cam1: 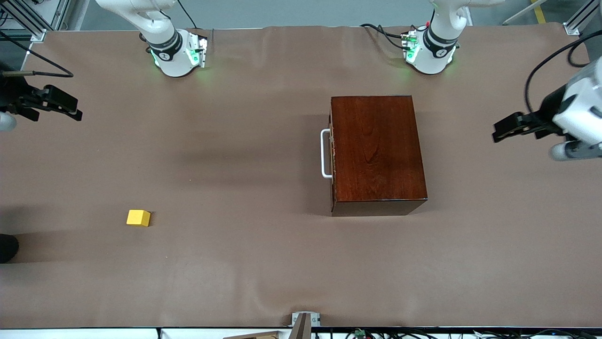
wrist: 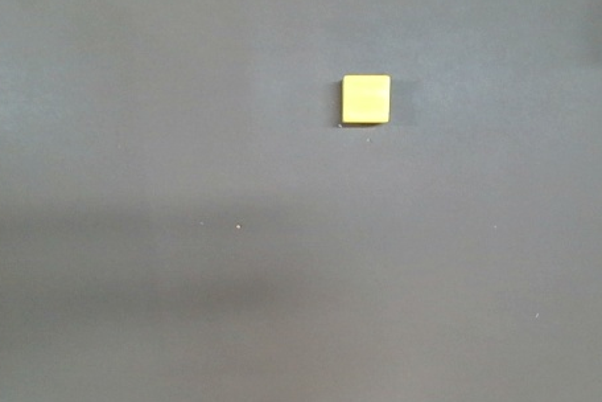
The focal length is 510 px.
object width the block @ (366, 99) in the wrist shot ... 5.4 centimeters
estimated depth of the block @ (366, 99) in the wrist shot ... 55.6 centimeters
